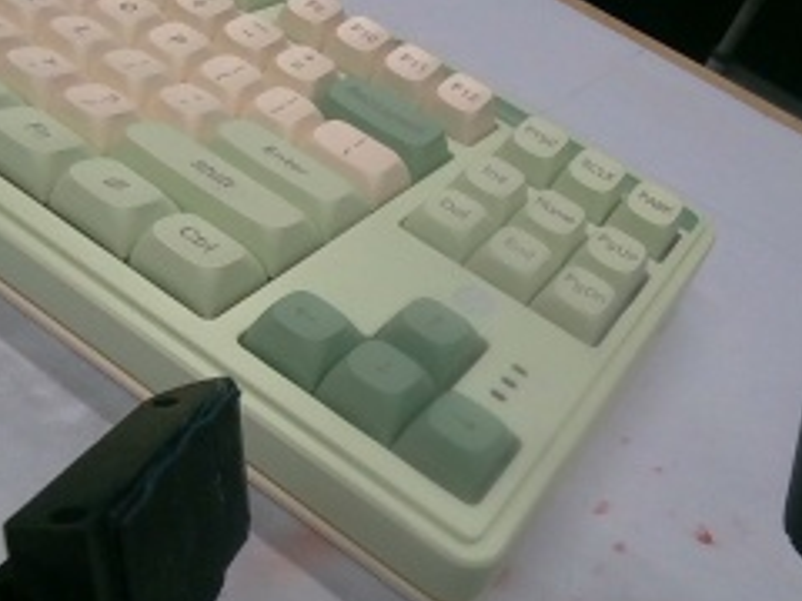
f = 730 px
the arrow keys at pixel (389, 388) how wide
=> Approximately 17 millimeters.
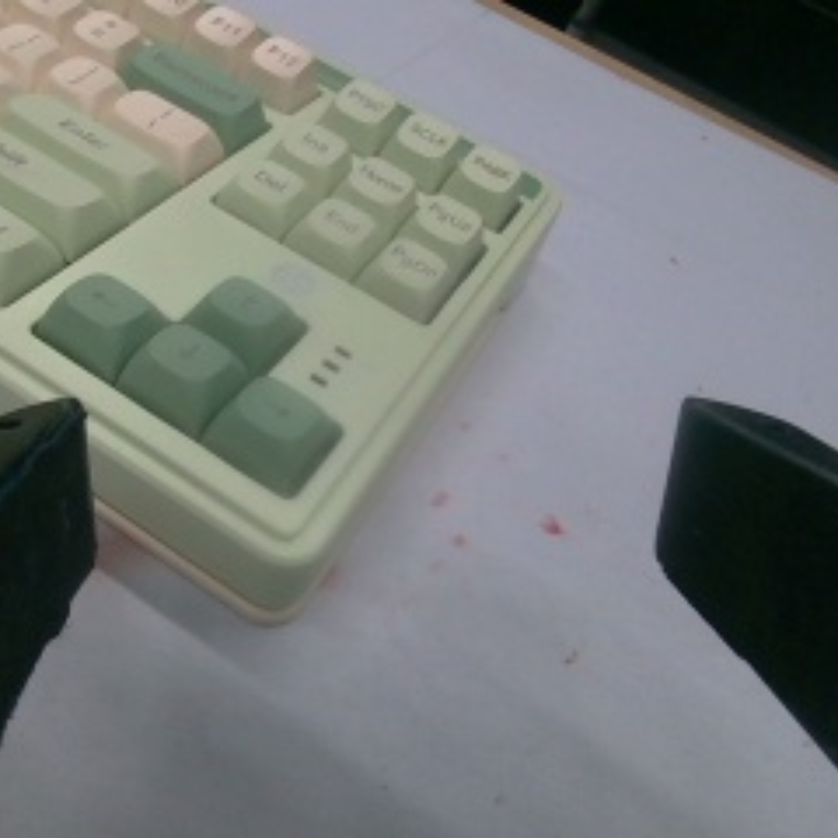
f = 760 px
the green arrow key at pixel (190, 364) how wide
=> Approximately 17 millimeters.
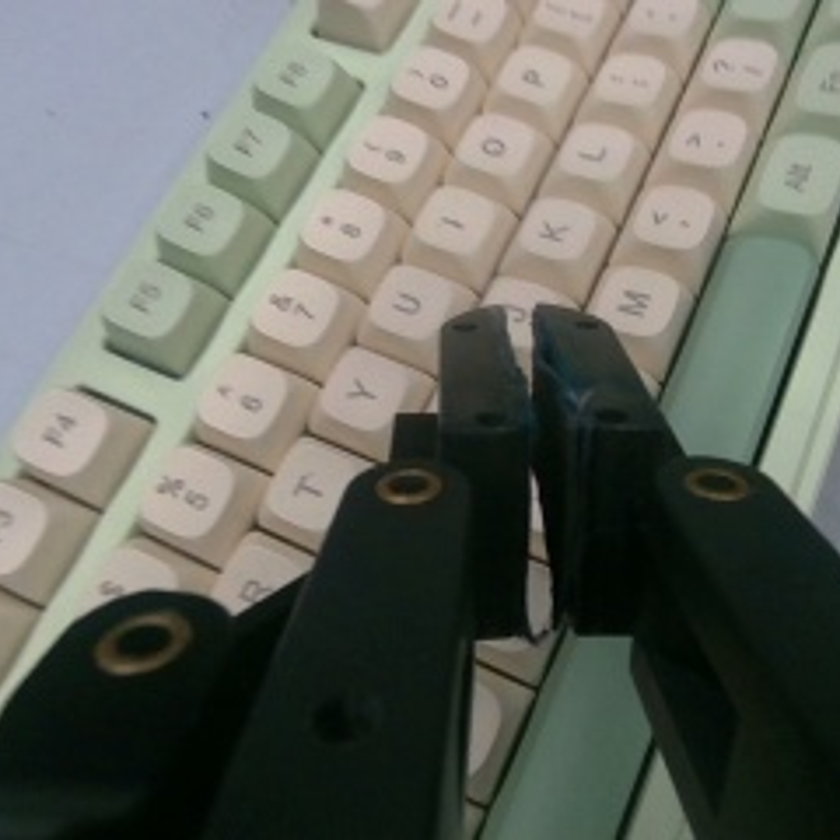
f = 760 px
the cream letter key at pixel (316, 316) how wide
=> Approximately 17 millimeters.
